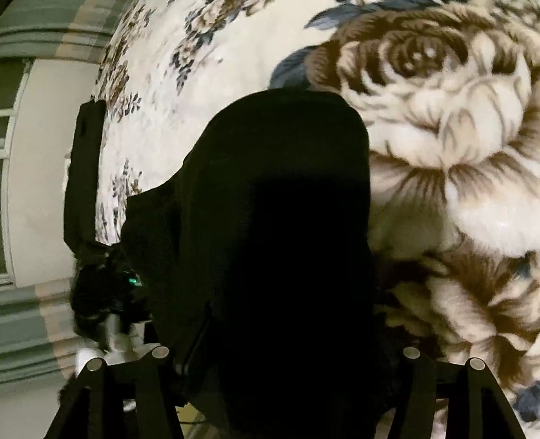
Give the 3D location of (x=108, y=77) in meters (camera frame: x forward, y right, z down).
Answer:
(0.650, -0.610, -0.550)

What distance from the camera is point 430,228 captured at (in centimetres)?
11.5

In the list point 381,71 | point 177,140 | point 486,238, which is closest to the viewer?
point 486,238

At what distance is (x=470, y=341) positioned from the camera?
0.095 meters

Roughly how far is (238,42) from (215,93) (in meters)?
0.064

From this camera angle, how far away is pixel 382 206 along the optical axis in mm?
134

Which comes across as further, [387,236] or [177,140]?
[177,140]

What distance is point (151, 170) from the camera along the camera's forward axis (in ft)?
1.061

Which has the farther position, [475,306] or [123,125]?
[123,125]

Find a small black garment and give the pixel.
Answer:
(282, 230)

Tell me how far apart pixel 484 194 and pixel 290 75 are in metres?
0.160

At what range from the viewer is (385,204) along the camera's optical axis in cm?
13.3

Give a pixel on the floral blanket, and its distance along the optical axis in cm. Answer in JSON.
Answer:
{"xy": [462, 152], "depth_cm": 9.9}

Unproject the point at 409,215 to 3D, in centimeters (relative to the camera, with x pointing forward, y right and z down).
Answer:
(12.3, 7.9, -0.4)

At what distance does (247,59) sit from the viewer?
202 mm

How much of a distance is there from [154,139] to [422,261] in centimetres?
35.5

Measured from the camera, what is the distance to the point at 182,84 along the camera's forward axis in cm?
27.7

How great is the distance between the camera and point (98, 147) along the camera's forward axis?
0.601m

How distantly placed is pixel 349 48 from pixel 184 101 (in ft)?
0.697
